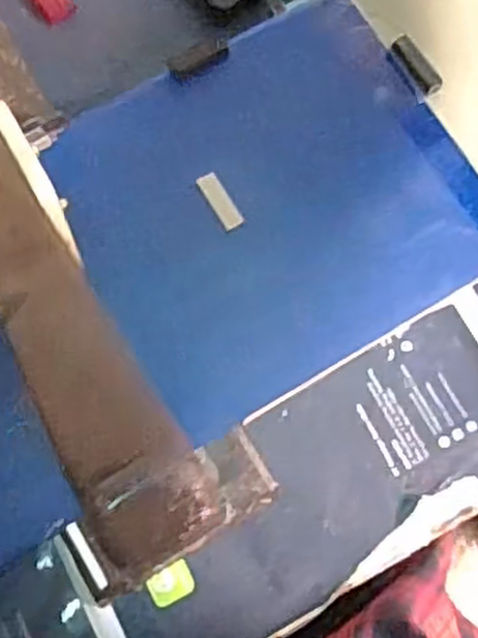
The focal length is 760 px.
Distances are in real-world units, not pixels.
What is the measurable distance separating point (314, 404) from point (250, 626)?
0.423 ft

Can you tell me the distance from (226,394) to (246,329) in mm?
43

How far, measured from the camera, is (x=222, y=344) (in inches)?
18.29

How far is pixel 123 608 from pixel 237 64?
1.110 ft

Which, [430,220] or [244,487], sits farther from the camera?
[430,220]

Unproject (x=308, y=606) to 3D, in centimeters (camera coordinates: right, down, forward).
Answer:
(3.8, 15.9, 43.7)

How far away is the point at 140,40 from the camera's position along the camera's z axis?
19.61 inches

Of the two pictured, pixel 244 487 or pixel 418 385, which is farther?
pixel 418 385

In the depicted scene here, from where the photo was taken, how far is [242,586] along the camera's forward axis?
43.7cm

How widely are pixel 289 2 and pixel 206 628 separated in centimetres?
39.8

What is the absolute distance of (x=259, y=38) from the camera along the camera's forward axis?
0.493 m

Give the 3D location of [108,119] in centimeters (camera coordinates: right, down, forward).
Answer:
(-8.3, -12.6, 47.1)

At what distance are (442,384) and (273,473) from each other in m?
0.118

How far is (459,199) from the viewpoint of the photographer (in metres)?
0.477

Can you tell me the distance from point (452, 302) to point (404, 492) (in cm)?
12.2

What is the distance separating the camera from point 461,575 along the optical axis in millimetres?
1242

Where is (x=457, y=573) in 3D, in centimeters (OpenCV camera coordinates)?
(34.3, 39.9, 124.6)

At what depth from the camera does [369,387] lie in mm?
472

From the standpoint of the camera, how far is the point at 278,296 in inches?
18.68

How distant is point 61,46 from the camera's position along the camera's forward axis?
0.490m

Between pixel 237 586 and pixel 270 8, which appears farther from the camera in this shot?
pixel 270 8
